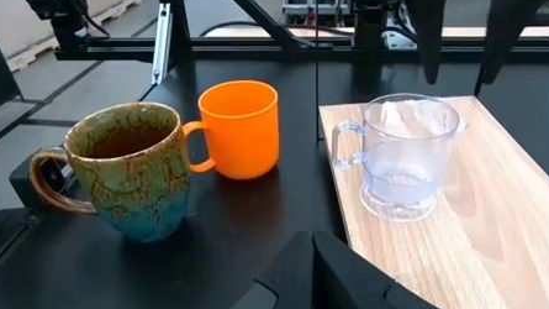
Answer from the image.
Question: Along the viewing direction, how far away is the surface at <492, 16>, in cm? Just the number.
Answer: 29.1

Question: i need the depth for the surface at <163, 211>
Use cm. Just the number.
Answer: 35.8

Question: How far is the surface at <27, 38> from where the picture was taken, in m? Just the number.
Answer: 2.940

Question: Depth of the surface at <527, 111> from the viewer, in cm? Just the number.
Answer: 54.5

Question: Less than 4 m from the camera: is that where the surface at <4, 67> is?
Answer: yes

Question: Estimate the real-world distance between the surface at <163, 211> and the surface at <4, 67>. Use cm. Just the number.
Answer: 279.5

